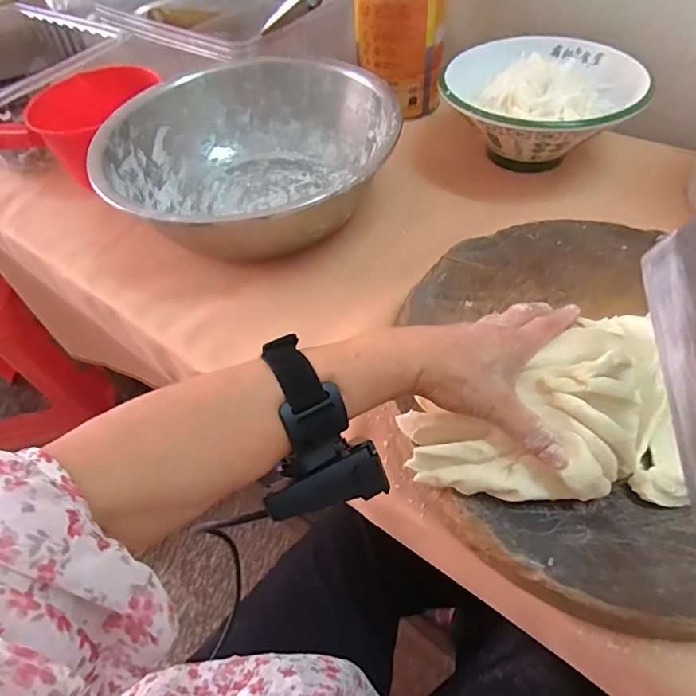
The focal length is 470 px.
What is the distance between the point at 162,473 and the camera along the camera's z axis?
0.219 m

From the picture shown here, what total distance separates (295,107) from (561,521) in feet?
2.017

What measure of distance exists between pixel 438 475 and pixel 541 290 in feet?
0.704

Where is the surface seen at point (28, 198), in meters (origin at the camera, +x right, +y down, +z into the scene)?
(-0.464, -0.217, 0.682)

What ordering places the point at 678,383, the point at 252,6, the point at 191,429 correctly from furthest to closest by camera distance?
1. the point at 252,6
2. the point at 678,383
3. the point at 191,429

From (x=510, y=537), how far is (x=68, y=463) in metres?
0.258

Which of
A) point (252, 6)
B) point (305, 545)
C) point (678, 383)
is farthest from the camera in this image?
point (252, 6)

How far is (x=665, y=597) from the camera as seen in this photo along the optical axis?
0.277 metres

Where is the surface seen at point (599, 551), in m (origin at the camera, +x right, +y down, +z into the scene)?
(0.158, 0.128, 0.295)

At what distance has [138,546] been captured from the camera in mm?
234

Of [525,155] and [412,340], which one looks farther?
[525,155]

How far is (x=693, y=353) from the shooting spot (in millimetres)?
261

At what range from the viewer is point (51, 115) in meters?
0.638

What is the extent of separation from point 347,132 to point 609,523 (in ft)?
1.781

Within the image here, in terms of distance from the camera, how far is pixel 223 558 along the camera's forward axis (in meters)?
1.028

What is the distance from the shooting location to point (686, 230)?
272 millimetres

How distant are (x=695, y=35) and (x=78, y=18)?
96.4cm

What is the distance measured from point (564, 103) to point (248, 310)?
42.3cm

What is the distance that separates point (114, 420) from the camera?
229 millimetres

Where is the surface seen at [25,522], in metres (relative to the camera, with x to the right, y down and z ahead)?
(-0.118, 0.063, 0.171)

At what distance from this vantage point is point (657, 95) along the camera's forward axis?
64.4 centimetres

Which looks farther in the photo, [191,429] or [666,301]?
[666,301]
